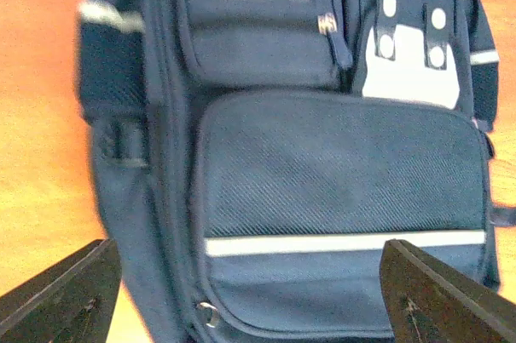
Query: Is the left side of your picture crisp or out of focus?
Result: Out of focus and blurry.
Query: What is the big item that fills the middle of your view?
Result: It is a dark blue backpack lying flat.
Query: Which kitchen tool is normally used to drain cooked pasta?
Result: A colander.
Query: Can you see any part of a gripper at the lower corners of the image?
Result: Yes, in both lower corners.
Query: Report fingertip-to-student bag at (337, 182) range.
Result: Estimated at 14.3 cm.
